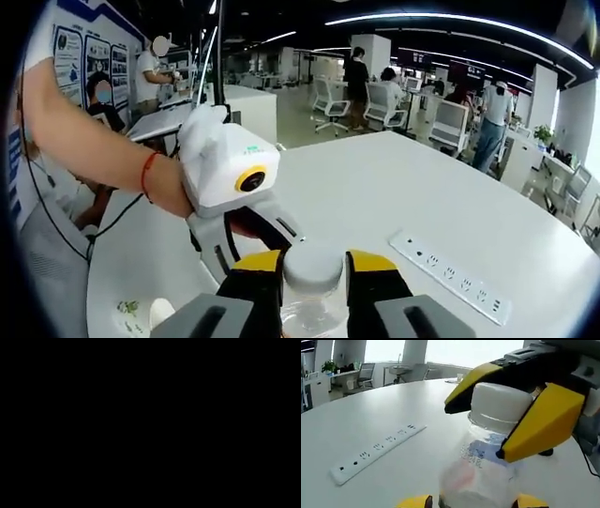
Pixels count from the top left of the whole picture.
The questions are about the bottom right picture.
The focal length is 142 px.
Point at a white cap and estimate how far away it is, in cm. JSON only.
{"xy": [503, 404], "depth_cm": 6.4}
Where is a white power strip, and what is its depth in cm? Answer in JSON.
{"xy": [376, 450], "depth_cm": 25.8}
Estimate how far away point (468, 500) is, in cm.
7.6
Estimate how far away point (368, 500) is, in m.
0.151
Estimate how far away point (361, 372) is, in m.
2.087
